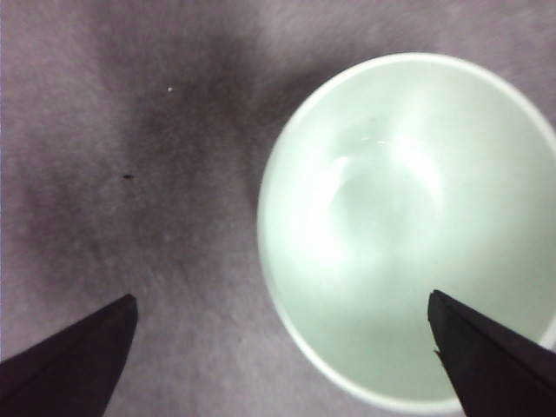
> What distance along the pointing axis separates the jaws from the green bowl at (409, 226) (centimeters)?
8.9 cm.
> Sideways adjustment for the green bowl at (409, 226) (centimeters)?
6.6 cm right.
